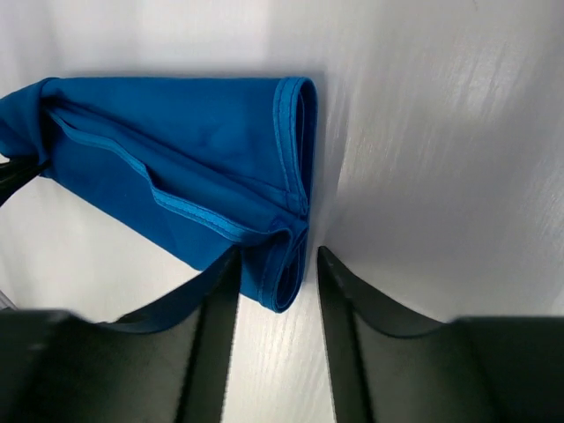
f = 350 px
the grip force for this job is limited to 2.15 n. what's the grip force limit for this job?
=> 2.15 n
Of the two, the spot at pixel (255, 340) and the spot at pixel (544, 352), which one is farther back?
=> the spot at pixel (255, 340)
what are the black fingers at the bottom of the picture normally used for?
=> they're used for gripping and picking things up.
Which object, the spot at pixel (379, 282) or the spot at pixel (243, 404), has more distance to the camera?
=> the spot at pixel (243, 404)
Which of the spot at (176, 141) or the spot at pixel (276, 144) is the shorter distance from the camera?
=> the spot at pixel (276, 144)
Given the spot at pixel (526, 359) and the spot at pixel (72, 288), return the one closer to the camera.
=> the spot at pixel (526, 359)
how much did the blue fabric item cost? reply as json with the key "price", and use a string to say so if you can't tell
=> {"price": "can't tell from the photo"}
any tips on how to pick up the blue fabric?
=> pinch an edge and lift gently
